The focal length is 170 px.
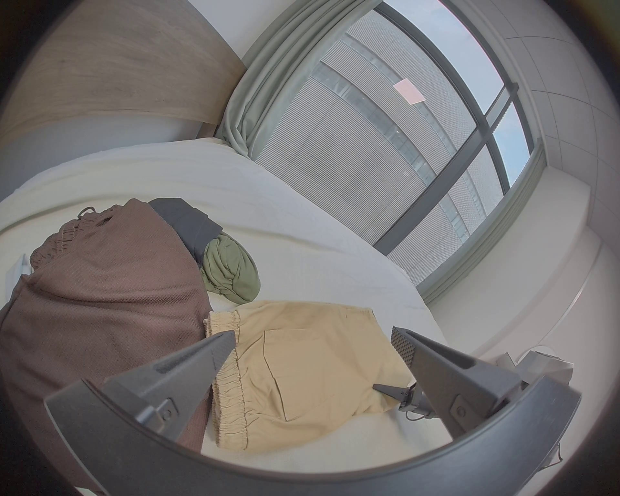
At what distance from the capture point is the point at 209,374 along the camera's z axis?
60 mm

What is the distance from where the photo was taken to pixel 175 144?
18.68 inches

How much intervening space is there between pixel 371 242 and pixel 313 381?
1477mm

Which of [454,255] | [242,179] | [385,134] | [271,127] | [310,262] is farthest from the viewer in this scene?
[454,255]

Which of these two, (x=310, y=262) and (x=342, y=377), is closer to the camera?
(x=342, y=377)

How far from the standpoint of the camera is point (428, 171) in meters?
1.188

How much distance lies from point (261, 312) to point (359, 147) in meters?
1.270

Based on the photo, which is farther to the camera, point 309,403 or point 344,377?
point 344,377

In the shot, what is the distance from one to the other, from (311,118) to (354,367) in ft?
4.348

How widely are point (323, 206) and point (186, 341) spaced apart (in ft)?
4.184

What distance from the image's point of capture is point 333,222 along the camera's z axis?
1094mm

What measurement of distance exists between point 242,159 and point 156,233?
857 millimetres

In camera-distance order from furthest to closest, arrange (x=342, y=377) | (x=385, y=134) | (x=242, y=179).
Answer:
(x=385, y=134) > (x=242, y=179) > (x=342, y=377)

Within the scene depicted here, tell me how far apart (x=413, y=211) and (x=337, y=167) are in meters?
0.777

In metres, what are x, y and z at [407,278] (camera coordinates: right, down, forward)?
(0.886, 0.270, 1.385)

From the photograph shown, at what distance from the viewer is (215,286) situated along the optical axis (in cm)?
24.5

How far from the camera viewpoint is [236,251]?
0.288 metres

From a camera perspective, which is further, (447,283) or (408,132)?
(447,283)

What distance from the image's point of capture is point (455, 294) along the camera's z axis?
1557 millimetres

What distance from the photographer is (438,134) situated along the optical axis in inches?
39.70

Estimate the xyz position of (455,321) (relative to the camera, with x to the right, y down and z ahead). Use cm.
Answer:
(164.0, 81.7, 141.6)

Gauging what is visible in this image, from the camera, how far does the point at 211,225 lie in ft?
0.926

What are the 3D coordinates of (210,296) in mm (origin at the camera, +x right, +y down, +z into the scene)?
(-159, 77, 237)
